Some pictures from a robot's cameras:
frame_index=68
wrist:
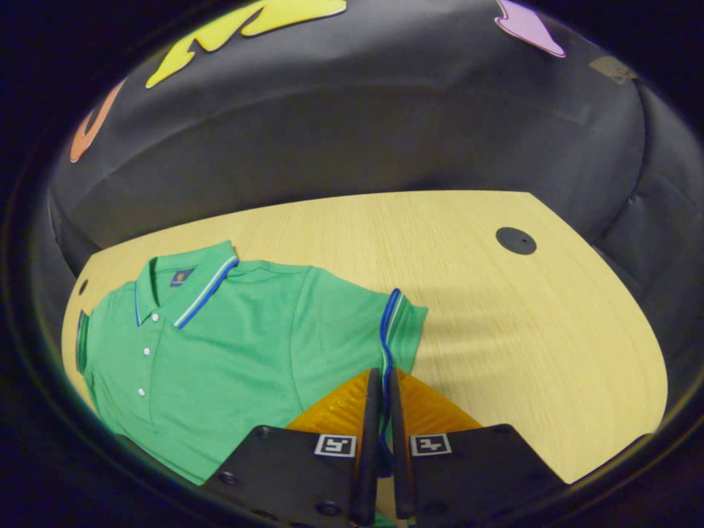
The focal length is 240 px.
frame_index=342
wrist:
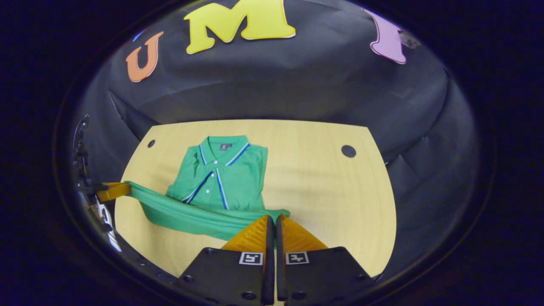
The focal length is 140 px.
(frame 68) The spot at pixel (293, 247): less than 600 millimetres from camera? Yes
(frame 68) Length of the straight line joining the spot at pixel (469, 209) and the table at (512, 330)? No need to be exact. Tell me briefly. Roughly 211 millimetres.
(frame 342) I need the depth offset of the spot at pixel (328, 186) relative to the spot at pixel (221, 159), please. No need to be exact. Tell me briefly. -66 millimetres.
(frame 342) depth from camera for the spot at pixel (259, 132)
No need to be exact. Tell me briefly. Maybe 480 millimetres.
